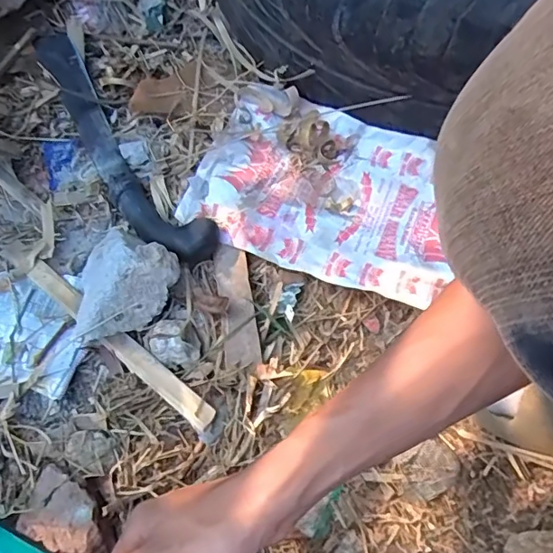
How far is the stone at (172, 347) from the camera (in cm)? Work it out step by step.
Edge pixels: (159, 320), (186, 369)
True size: about 5.2 cm
Size in the image = sqrt((186 - 159)^2 + (369 - 320)^2) = 56 px
Focal length: about 510 px
Distance = focal length * true size / size in the image = 510 * 5.2 / 56 = 47.4 cm
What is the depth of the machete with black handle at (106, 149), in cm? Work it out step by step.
Edge pixels: (34, 45), (203, 260)
True size: about 30.7 cm
Size in the image = sqrt((203 - 34)^2 + (260 - 45)^2) = 273 px
Distance = focal length * true size / size in the image = 510 * 30.7 / 273 = 57.4 cm
